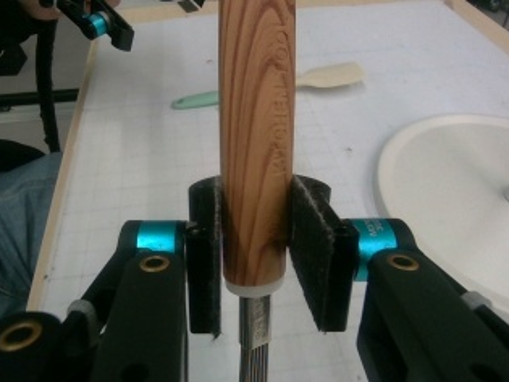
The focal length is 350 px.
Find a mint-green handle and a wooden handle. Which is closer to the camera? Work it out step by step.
Mint-green handle: at (206, 99), depth ≈ 37.0 cm
Wooden handle: at (256, 20), depth ≈ 8.7 cm
Comparison: 8.7 < 37.0
Closer: wooden handle
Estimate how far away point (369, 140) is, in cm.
32.9
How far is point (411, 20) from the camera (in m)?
0.485
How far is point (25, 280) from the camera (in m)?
0.351
